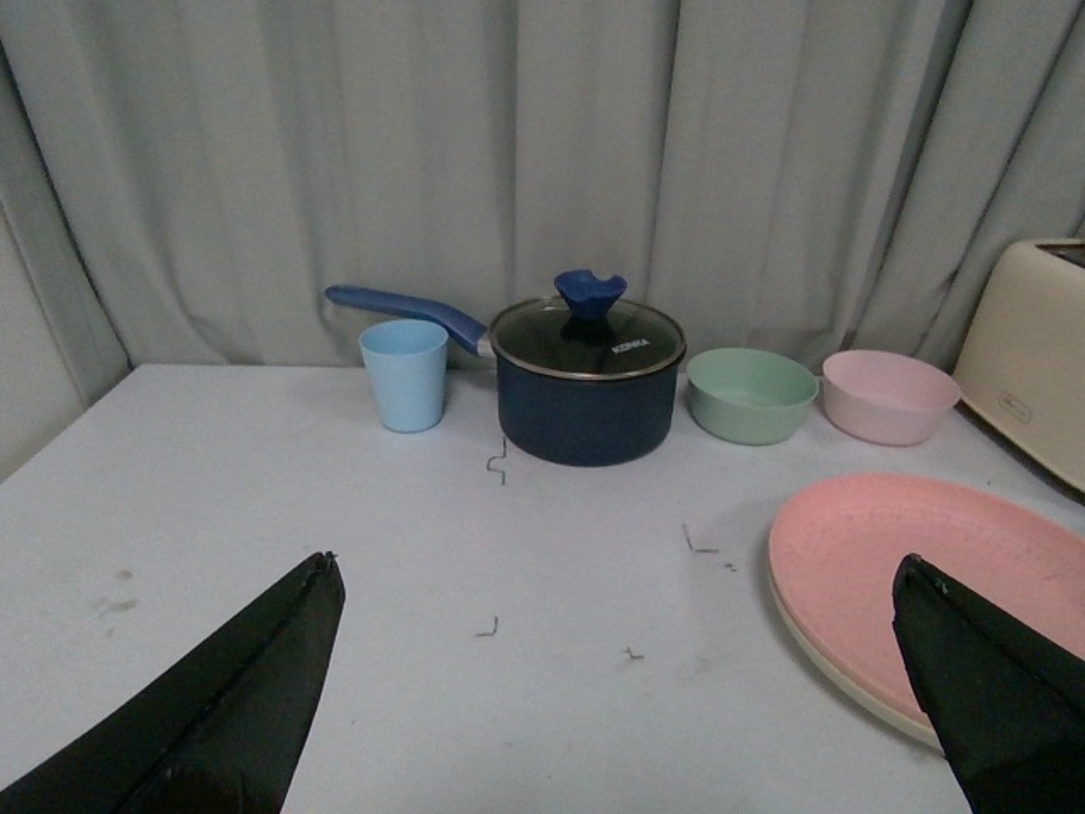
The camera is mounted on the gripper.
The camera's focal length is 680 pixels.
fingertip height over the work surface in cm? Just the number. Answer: 25.9
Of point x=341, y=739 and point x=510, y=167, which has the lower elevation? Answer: point x=341, y=739
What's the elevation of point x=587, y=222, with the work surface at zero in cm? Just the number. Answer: 16.9
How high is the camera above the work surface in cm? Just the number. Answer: 32.9
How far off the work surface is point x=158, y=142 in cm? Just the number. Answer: 23.5
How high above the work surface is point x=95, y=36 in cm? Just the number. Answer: 31.4
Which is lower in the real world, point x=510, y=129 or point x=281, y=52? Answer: point x=510, y=129
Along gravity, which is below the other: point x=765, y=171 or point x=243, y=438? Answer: point x=243, y=438
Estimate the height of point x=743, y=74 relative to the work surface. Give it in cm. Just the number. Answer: 29.1
